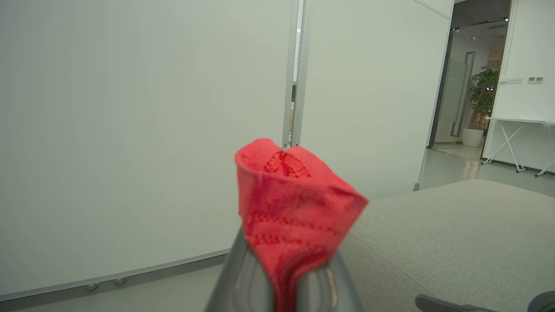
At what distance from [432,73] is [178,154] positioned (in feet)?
4.640

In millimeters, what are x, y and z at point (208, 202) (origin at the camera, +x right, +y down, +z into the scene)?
(-250, 193, 766)

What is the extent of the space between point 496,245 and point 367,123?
674 mm

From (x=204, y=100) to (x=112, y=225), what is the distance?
0.483 meters

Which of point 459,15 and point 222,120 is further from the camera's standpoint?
point 459,15

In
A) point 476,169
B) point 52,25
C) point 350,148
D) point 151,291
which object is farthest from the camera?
point 476,169

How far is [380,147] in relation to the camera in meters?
1.135

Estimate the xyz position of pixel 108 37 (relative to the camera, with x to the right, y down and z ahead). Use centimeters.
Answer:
(-44.9, -29.3, 54.2)

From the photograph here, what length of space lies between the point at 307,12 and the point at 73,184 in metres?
0.943

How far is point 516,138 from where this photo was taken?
2.940 metres

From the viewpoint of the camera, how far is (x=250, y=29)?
70.9 cm

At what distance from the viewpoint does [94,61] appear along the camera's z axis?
0.540m

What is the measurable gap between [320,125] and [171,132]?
580 millimetres

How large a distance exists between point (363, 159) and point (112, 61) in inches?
42.08

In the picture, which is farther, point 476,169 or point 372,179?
point 476,169

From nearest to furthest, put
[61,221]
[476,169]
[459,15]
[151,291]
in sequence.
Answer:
1. [61,221]
2. [151,291]
3. [476,169]
4. [459,15]

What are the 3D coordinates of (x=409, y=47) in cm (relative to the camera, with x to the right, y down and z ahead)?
(68.6, -52.4, 108.5)

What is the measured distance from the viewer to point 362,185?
1123mm

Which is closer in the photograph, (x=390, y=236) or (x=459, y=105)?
(x=390, y=236)

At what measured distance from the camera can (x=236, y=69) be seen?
715 millimetres

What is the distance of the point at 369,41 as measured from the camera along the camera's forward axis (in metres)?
0.951

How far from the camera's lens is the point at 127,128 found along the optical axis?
1.988ft

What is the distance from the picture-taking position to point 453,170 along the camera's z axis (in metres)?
2.716
